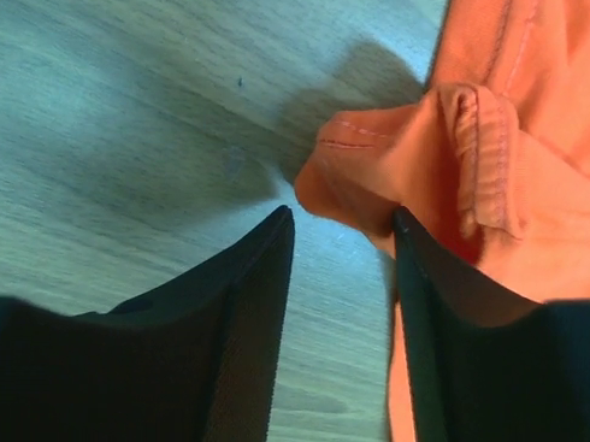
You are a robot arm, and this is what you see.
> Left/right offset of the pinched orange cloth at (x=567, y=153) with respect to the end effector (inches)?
Something like 4 in to the right.
